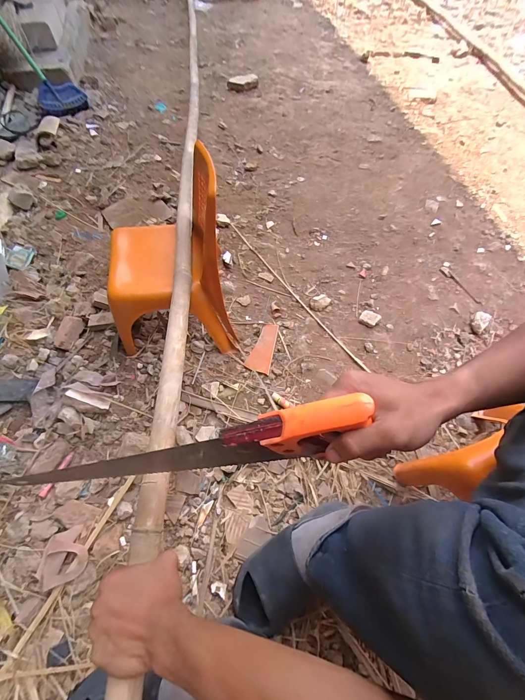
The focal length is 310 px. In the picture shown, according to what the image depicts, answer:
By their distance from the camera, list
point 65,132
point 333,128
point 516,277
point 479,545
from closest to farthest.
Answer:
point 479,545, point 516,277, point 65,132, point 333,128

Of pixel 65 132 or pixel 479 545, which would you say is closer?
pixel 479 545

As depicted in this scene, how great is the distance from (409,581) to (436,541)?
3.5 centimetres

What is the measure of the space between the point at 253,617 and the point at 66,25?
2462mm

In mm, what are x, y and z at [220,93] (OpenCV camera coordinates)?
(-207, -1271, 1518)

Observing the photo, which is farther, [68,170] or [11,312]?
[68,170]

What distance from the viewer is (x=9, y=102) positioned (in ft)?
4.220

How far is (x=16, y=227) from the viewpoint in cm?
101.7

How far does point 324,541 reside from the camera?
1.446 ft

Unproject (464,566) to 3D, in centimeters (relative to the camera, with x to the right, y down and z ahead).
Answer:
(12.2, 13.0, 18.4)

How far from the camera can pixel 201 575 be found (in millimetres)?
584

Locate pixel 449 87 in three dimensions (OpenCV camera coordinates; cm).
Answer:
(94.6, -132.7, 155.2)

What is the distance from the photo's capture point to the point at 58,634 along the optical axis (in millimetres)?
531

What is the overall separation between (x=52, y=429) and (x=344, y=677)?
2.434ft

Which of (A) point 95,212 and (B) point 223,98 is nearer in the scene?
(A) point 95,212

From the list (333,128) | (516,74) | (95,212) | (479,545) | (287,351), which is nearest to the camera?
(479,545)

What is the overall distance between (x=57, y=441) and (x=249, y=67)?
1982 mm

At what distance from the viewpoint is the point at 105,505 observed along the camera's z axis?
647 millimetres

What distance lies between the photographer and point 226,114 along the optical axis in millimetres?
1462

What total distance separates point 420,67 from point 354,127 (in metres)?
0.729

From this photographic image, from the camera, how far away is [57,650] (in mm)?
511

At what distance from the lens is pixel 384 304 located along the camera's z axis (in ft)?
2.966

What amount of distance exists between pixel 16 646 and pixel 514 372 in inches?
33.09
